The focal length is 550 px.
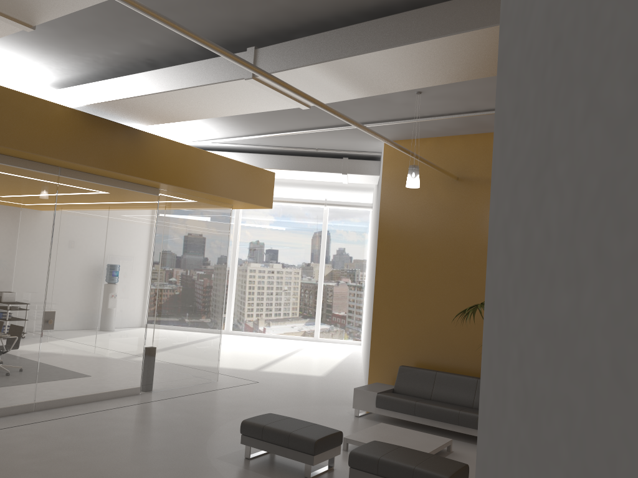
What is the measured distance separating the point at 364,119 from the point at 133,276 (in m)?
4.30

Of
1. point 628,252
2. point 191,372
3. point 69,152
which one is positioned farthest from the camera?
point 191,372

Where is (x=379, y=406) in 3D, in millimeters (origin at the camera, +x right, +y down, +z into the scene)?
(884, 2444, 8043)

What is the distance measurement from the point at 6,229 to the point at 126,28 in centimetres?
307

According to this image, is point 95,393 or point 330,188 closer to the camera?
point 95,393

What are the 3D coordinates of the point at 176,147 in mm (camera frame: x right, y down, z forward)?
(-2209, -1426, 8575)

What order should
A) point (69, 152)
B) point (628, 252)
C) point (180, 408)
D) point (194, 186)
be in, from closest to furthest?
1. point (628, 252)
2. point (69, 152)
3. point (180, 408)
4. point (194, 186)

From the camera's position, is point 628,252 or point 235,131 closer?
point 628,252

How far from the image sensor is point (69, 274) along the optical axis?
7.69 m

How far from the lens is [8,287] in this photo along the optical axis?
7.00 metres

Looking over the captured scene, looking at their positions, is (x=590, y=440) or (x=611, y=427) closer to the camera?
(x=611, y=427)

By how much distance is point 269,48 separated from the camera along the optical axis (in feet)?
18.0

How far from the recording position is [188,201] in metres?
9.46

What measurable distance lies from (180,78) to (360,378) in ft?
24.7

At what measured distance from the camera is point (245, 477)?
218 inches

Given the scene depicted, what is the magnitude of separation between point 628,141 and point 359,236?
16954 millimetres

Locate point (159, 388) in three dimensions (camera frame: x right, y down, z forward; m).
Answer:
(-2.61, 2.45, 9.04)

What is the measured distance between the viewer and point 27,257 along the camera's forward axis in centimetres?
720

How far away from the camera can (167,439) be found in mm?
6549

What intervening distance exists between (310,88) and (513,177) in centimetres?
480

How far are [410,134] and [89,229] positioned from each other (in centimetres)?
520

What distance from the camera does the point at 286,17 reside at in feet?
17.3

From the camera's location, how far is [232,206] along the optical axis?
10372mm
